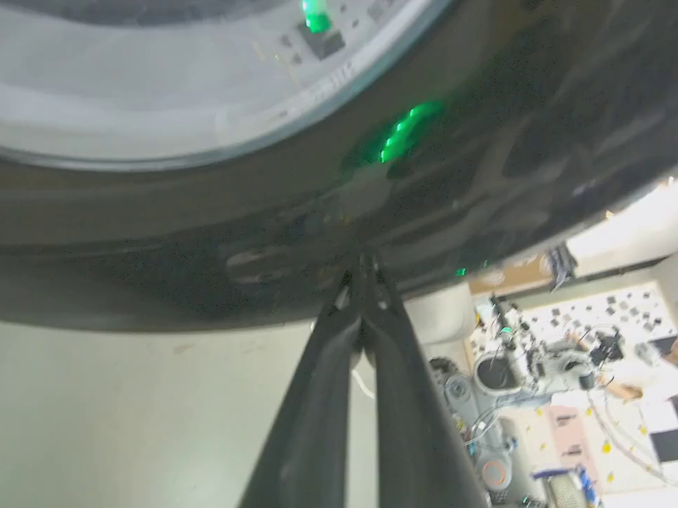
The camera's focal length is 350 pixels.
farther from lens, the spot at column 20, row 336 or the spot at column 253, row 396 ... the spot at column 253, row 396
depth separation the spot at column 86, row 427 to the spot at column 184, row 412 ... 0.14 m
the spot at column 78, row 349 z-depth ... 0.50 m
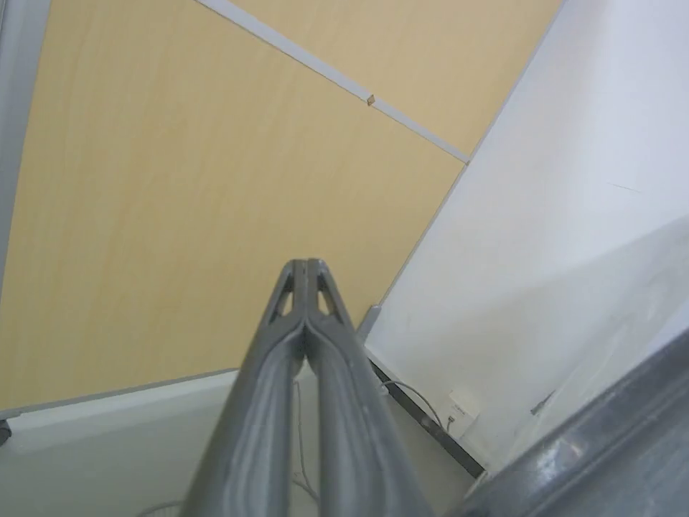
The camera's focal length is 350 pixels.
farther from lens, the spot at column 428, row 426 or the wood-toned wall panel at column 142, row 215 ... the spot at column 428, row 426
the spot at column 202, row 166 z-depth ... 0.54 m
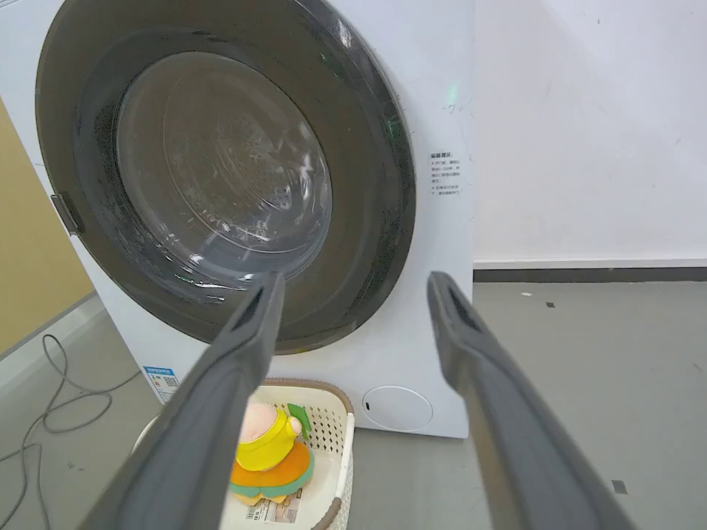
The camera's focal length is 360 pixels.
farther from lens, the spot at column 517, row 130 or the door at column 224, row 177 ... the spot at column 517, row 130
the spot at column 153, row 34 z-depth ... 0.36 m
